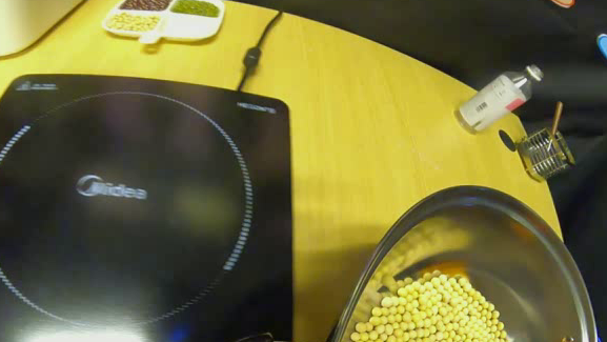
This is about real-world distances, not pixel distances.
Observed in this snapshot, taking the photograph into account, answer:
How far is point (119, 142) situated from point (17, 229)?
0.343 feet

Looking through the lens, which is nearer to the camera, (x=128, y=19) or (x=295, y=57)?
(x=128, y=19)

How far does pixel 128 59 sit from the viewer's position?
1.072 feet

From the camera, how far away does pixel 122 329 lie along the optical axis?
157mm

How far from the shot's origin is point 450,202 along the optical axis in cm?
18.3

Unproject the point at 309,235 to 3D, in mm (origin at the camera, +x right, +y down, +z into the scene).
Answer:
(6, 65, 299)

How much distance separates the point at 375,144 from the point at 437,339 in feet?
0.885

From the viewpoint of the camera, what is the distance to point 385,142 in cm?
42.0

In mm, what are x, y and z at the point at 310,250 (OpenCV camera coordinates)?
(7, 80, 290)

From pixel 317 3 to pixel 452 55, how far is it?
27.2cm

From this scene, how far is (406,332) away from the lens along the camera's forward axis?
0.192 metres

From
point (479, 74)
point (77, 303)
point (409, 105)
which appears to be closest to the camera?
point (77, 303)

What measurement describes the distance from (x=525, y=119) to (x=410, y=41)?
15.70 inches

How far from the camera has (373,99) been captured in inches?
18.17

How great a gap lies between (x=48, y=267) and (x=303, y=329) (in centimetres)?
20.3

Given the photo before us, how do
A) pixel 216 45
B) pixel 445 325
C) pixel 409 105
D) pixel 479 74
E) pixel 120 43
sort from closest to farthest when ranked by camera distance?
pixel 445 325
pixel 120 43
pixel 216 45
pixel 409 105
pixel 479 74

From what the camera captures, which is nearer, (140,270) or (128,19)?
(140,270)

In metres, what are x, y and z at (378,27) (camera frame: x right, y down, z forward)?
(0.134, -0.290, 0.531)

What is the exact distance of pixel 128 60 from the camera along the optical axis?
1.071 feet

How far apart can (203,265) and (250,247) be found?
0.121 feet

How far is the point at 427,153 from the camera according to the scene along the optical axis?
0.451 m

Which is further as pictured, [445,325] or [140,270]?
[445,325]

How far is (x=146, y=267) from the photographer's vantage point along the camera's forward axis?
0.610 feet
